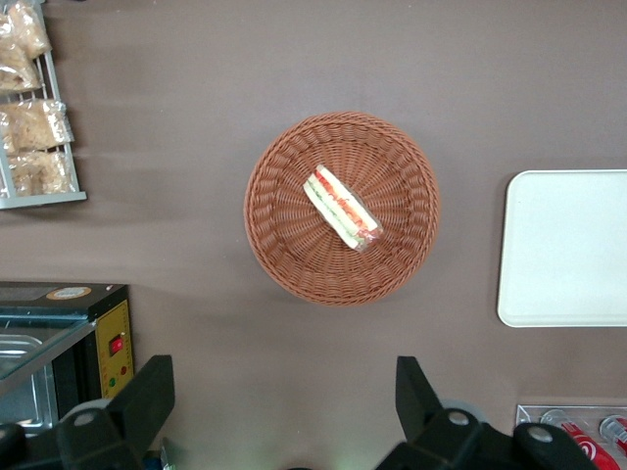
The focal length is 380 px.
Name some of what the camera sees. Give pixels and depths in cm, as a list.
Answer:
- basket (278,259): 60.9 cm
- sandwich (340,208): 52.9 cm

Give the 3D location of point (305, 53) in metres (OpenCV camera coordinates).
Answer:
(-0.017, -0.287, 0.581)

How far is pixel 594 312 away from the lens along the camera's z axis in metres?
0.65

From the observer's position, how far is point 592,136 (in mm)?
596

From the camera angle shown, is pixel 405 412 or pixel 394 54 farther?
pixel 394 54

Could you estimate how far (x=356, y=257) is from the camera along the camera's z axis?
0.62 meters

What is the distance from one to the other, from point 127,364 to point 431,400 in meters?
0.66

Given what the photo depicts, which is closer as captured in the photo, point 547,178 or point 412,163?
point 412,163

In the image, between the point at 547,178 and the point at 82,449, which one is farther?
the point at 547,178

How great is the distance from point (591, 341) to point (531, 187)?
29.8cm

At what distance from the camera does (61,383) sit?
54.6cm

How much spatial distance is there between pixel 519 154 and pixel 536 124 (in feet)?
0.17

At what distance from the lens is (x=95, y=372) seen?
21.96 inches

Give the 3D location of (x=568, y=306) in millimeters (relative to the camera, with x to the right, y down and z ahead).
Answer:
(433, 115, 647)

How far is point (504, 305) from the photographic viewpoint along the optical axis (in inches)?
25.51

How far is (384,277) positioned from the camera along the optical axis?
0.60 meters

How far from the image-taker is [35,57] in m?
0.57

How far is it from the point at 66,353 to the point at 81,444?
0.54 m
